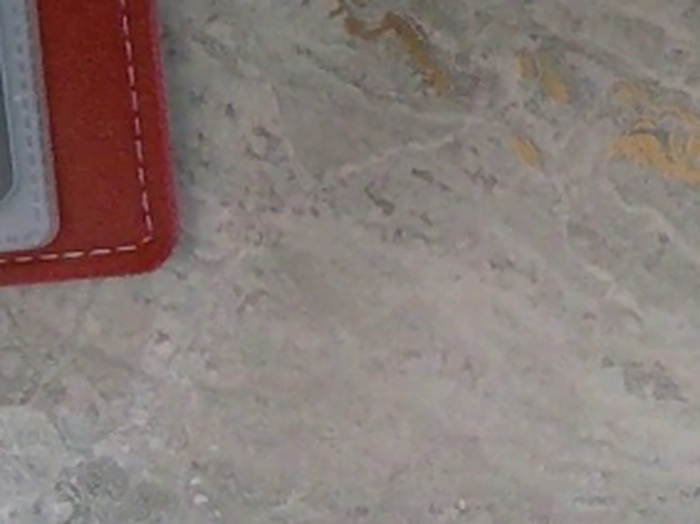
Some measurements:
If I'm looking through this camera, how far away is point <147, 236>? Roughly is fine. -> About 12cm.
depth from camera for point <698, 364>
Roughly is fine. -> About 12cm.
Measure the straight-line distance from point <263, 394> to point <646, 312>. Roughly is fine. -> About 5cm.
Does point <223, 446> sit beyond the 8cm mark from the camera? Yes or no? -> Yes.
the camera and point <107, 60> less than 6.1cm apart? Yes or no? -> No.
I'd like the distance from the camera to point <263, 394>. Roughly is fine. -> About 12cm.
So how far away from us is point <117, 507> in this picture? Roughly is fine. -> About 12cm.
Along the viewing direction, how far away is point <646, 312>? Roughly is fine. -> About 12cm.
